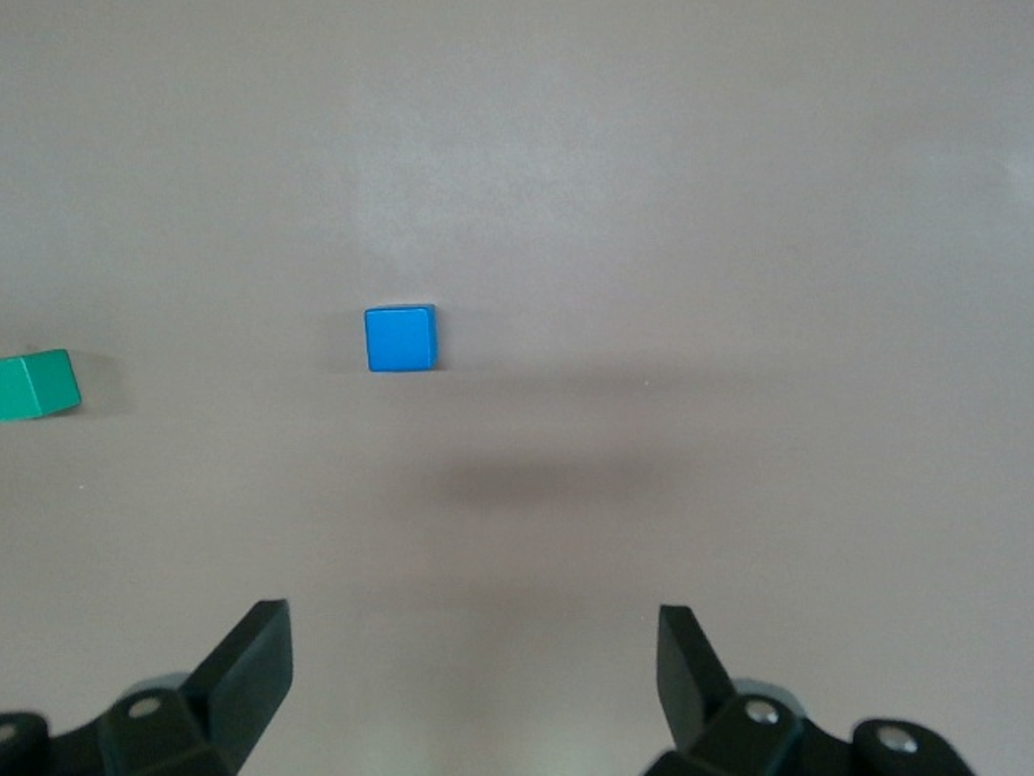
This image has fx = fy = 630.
To drag a cursor across this photo from the green cube near (37, 380) to the blue cube near (399, 332), which way would you move the mouse, right or left?
[a] right
[b] left
a
In a left-to-right mirrored copy of this picture, which half holds the green cube near (37, 380): left or right?
[a] right
[b] left
a
